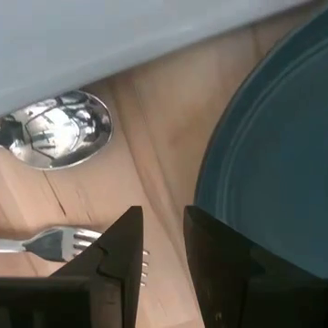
* **fingertips to the dark teal plate at [316, 156]:** 93 mm
* **end effector line-up move for the teal-handled spoon at [56, 127]:** left: 47 mm, up: 24 mm
* **remaining gripper advance to the teal-handled spoon at [56, 127]:** 37 mm
